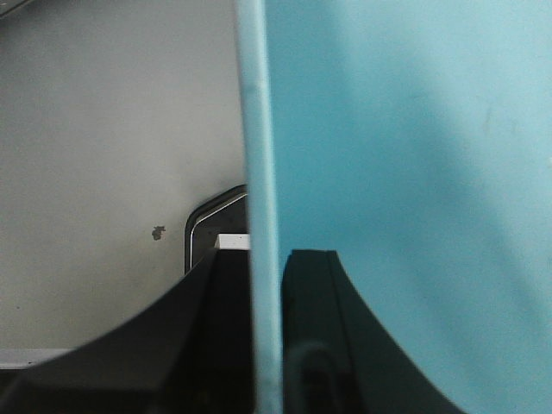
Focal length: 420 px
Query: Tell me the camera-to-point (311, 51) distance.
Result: Point (311, 51) sits about 16 centimetres away.
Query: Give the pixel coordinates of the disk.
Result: I'd need a view that shows the disk, and this one doesn't.
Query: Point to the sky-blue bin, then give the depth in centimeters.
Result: (405, 172), 17 centimetres
